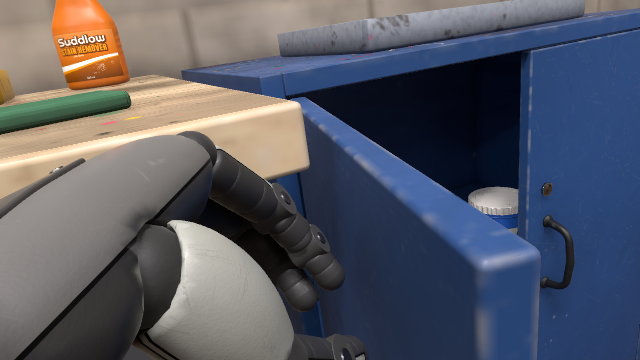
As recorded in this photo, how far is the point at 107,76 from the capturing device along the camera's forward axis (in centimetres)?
58.9

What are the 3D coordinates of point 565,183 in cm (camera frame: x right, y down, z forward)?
(38.0, 0.5, 66.5)

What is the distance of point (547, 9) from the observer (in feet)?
2.163

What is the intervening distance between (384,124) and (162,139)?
0.950 metres

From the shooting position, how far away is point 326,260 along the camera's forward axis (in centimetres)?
15.5

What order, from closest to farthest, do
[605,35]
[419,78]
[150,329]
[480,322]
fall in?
[150,329]
[480,322]
[605,35]
[419,78]

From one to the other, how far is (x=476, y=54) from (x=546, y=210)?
0.943 feet

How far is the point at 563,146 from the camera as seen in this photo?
0.641 metres

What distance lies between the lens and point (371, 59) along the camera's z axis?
46.1 cm

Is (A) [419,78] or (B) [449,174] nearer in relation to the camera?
(A) [419,78]

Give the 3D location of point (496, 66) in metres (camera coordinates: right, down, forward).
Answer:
(0.430, -0.277, 1.048)

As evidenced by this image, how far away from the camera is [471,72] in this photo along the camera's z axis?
3.635 ft

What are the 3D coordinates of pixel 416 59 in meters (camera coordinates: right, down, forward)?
(0.109, -0.136, 0.487)

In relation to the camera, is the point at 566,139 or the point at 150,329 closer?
the point at 150,329

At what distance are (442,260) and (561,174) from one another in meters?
0.625

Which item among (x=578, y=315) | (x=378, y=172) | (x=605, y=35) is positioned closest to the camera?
(x=378, y=172)

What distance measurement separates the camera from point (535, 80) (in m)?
0.581

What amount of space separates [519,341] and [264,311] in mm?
72

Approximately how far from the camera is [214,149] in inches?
4.76

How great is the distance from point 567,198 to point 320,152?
54.3 cm

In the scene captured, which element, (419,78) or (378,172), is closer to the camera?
(378,172)

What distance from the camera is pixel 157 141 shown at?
100 millimetres

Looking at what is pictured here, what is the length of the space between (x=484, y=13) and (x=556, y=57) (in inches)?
4.53
